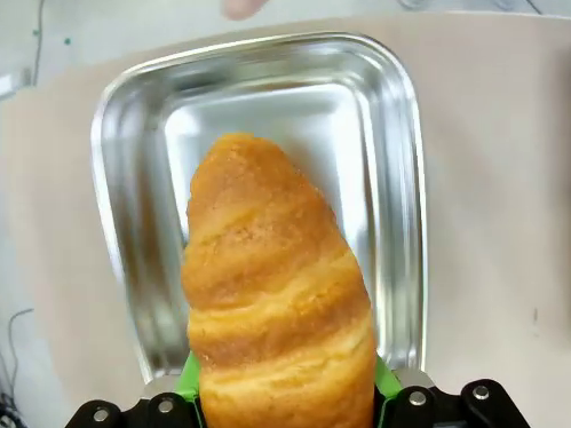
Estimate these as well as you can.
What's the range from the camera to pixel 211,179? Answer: 4.1 inches.
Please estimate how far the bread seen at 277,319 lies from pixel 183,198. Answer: 5.1 inches.
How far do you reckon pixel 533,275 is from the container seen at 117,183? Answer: 8.9 inches.
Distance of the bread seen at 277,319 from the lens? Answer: 3.7 inches.
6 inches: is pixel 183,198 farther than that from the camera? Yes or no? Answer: Yes.
